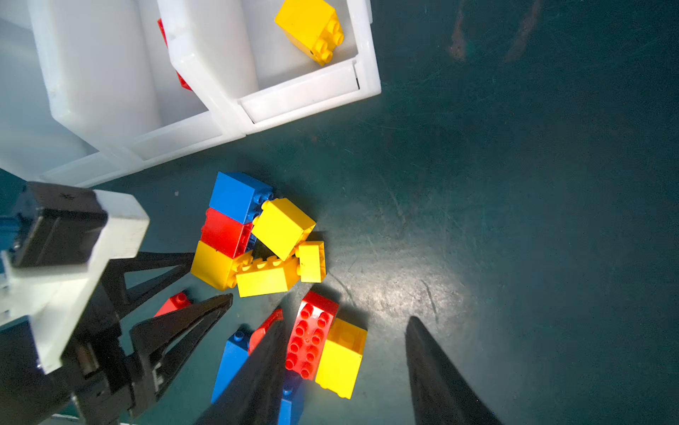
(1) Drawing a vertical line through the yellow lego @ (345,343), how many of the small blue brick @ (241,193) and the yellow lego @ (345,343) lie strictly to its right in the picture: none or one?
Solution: None.
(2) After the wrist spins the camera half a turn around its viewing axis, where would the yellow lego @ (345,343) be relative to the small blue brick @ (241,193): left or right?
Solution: Left.
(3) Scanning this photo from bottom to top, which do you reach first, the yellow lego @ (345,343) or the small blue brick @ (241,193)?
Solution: The yellow lego.
